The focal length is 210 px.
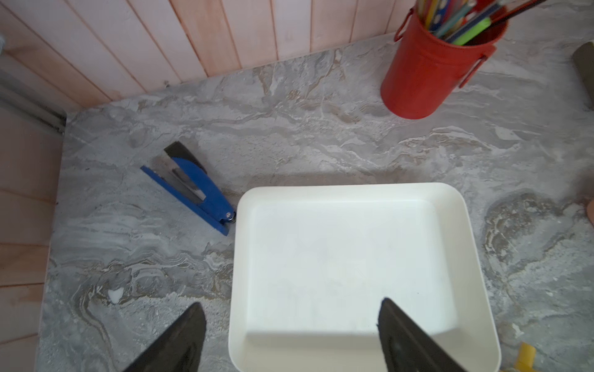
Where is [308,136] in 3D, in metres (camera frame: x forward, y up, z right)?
(0.319, 0.077, 0.025)

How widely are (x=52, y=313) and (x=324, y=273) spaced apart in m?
0.36

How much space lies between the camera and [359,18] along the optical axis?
0.35 metres

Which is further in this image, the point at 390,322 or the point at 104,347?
the point at 104,347

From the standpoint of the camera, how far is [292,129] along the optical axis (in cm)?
32.5

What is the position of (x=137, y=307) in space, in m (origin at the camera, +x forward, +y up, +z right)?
(0.268, -0.140, -0.200)

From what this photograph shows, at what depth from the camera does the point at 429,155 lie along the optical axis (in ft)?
0.98

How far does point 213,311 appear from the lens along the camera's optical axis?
260 millimetres

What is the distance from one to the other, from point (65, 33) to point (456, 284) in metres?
0.59

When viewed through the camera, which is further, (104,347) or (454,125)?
(454,125)

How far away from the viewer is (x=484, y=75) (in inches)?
12.96

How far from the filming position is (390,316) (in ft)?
0.27

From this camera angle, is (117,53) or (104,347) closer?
(104,347)

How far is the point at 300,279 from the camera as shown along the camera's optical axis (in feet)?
0.85

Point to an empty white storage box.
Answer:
(347, 258)

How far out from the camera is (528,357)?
8.21 inches

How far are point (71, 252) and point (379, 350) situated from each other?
42.8cm

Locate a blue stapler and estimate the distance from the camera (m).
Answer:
(189, 187), 0.285 m

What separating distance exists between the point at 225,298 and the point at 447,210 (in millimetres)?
291
